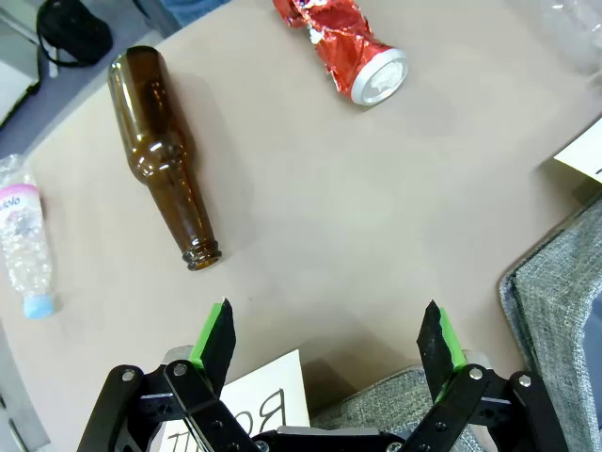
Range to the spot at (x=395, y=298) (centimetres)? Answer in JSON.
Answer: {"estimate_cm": 23.2}
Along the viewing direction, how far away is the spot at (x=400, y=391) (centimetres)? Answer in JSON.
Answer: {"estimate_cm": 20.1}
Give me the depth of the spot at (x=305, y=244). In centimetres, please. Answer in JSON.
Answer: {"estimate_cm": 24.6}
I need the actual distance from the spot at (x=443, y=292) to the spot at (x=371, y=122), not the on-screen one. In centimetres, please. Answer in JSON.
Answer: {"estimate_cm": 13.6}
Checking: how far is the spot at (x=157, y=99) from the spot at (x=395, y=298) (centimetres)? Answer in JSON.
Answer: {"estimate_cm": 22.9}
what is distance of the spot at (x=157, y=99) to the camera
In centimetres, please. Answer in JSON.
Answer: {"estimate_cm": 23.0}
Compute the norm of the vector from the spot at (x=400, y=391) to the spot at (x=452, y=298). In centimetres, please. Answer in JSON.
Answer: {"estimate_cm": 7.6}
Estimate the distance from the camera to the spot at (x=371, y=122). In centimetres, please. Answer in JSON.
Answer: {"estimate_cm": 24.6}
